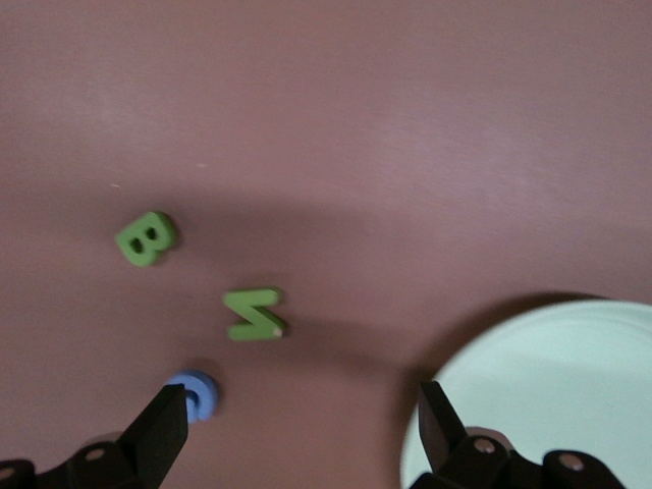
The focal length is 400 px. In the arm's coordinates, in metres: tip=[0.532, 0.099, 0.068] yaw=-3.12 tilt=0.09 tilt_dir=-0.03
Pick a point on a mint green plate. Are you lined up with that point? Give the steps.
Mint green plate: at (557, 377)
Where the gripper would land: (320, 332)
Error right in the picture: about 0.138 m
Error up in the picture: about -0.024 m
Picture right, in the arm's axes = (cos(yaw), sin(yaw)) = (cos(-3.12), sin(-3.12)) = (-1.000, -0.022)
Picture up, in the arm's axes = (-sin(yaw), cos(yaw)) = (0.022, -1.000)
Move = error right * picture right + error up * picture up = 0.138 * (-1.000, -0.022) + (-0.024) * (0.022, -1.000) = (-0.139, 0.021) m
Target = tip + move = (0.532, 0.099) + (-0.139, 0.021) = (0.393, 0.120) m
Distance to move = sqrt((-0.139)^2 + 0.021^2) = 0.141 m
Lined up (within 0.02 m)? 0.141 >= 0.02, so no
